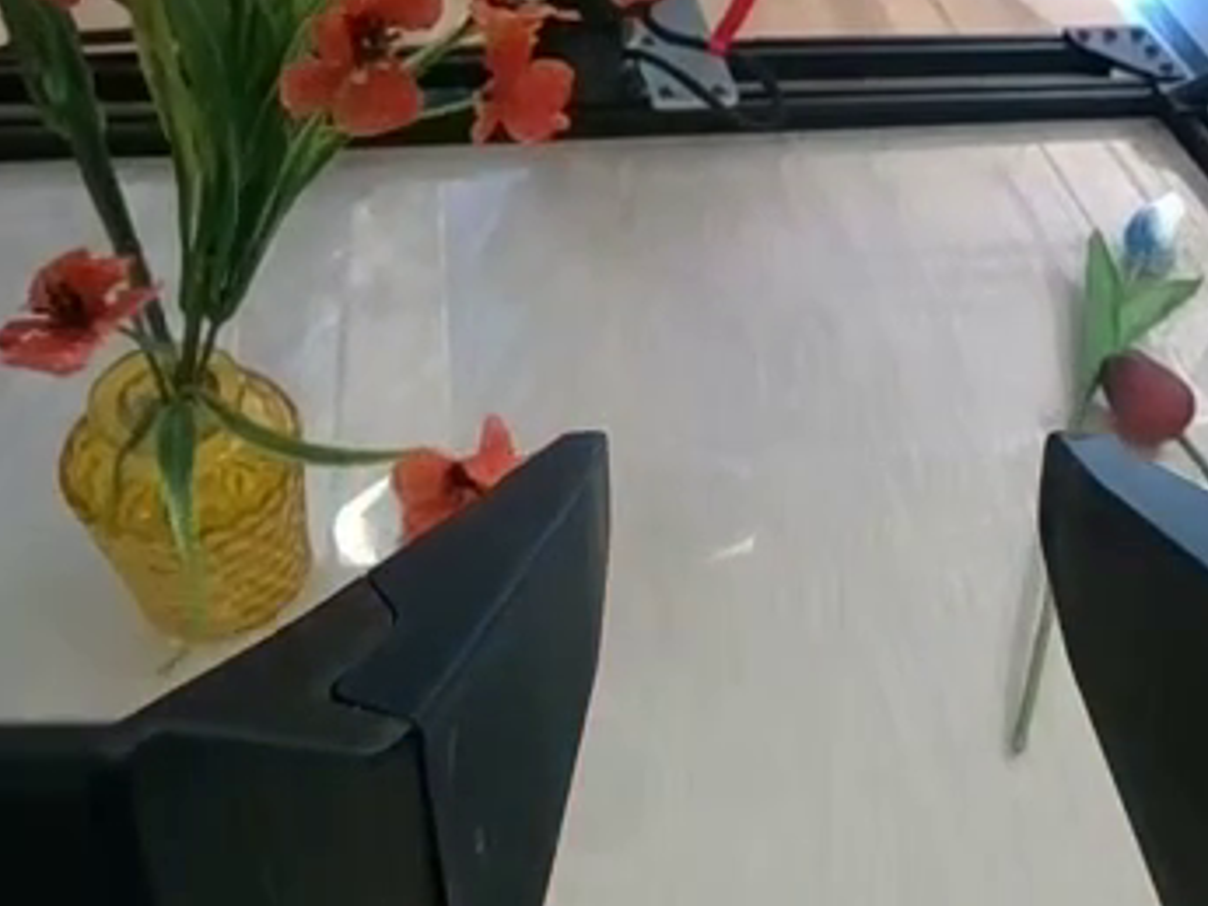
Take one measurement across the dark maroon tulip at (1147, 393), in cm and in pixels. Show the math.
Actual span ≈ 4.2 cm
Opposite edges: (1135, 350), (1162, 441)
Span in the image = √((1162 - 1135)² + (441 - 350)²) = 95 px
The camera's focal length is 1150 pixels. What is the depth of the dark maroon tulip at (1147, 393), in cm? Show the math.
Distance from the camera = focal length · actual span / span in the image = 1150 · 4.2 / 95 = 50.8 cm
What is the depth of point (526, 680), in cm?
7.4
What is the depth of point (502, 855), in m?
0.070
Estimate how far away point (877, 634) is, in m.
0.436
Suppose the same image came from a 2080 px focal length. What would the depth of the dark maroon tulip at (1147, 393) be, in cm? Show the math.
Distance from the camera = focal length · actual span / span in the image = 2080 · 4.2 / 95 = 92.0 cm
